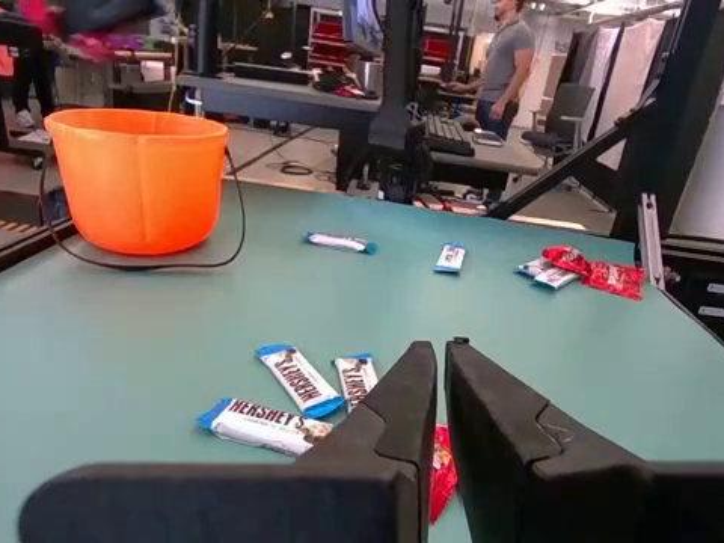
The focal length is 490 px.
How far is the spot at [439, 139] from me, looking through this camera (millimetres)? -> roughly 1126 mm
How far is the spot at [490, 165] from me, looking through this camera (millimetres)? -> roughly 1097 mm
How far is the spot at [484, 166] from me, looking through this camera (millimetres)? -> roughly 1099 mm
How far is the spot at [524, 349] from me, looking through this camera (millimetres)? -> roughly 443 mm
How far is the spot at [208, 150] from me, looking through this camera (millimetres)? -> roughly 512 mm
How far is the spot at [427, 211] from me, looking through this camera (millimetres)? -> roughly 798 mm
